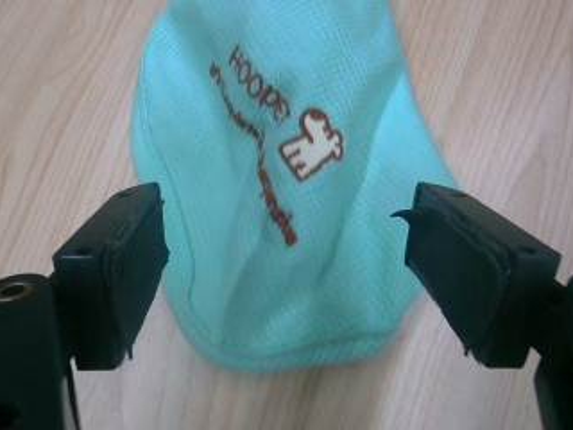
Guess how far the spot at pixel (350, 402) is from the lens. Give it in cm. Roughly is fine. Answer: Its depth is about 15 cm.
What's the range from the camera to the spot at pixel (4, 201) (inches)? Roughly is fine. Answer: It's roughly 7 in from the lens.
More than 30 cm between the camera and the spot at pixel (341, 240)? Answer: no
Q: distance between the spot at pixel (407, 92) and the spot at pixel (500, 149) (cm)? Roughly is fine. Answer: Close to 5 cm.
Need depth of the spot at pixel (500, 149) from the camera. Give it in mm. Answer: Roughly 175 mm.
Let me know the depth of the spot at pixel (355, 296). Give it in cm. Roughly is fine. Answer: About 15 cm from the camera.
